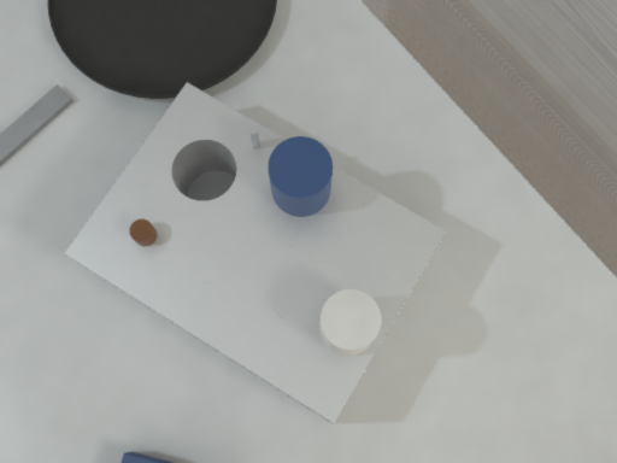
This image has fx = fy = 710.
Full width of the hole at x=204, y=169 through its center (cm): 4.5
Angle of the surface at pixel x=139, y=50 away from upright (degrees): 90
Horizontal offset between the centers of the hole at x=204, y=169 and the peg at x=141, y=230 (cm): 6.1
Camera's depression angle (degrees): 75
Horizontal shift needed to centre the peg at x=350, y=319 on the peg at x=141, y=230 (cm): 15.0
